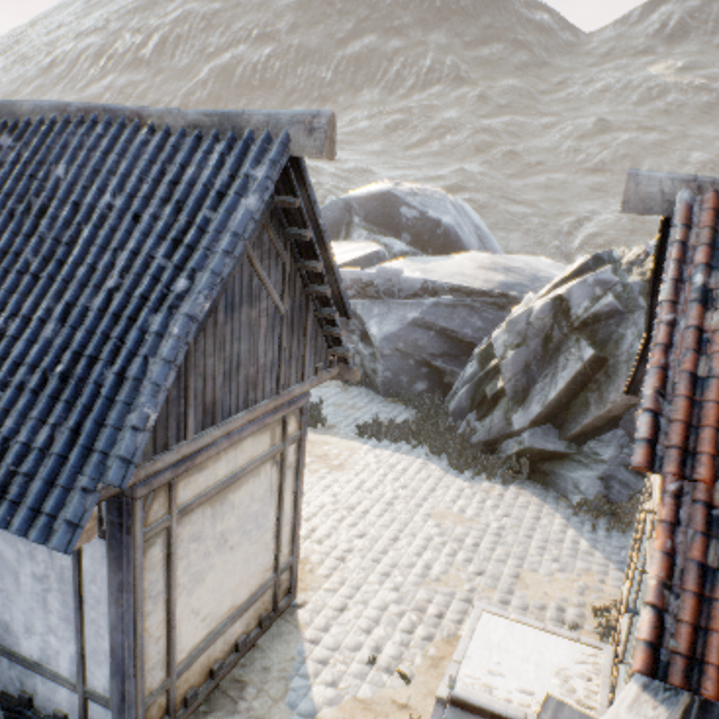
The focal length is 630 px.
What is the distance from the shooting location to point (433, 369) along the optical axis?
17.2 meters

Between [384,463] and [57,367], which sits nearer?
[57,367]

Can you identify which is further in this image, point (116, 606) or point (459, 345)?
point (459, 345)

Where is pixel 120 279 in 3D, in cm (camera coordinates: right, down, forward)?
(-203, -69, 540)

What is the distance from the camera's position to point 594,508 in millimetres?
11690

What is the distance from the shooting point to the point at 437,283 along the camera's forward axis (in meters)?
18.1

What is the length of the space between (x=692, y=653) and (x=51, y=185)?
256 inches

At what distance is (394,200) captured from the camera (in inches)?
1092

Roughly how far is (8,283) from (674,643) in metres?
5.93

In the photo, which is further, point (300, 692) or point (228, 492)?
point (300, 692)

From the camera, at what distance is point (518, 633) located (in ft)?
23.7

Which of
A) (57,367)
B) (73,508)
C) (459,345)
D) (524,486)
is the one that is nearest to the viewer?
(73,508)

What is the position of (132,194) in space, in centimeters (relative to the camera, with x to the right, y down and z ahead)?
(-209, -153, 584)

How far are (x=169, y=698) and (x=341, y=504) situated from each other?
5.24 m

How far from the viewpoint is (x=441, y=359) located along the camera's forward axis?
17.2 meters

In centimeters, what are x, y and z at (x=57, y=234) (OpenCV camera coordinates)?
(-278, -116, 586)

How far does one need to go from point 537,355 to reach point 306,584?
7.26 metres

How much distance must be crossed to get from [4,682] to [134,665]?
199 centimetres

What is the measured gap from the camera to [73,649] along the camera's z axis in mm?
6078

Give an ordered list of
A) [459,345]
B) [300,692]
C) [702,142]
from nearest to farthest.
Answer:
[300,692] → [459,345] → [702,142]

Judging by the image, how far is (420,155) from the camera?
6315cm

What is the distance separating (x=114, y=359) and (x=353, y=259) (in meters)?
17.9

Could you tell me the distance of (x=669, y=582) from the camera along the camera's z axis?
384cm
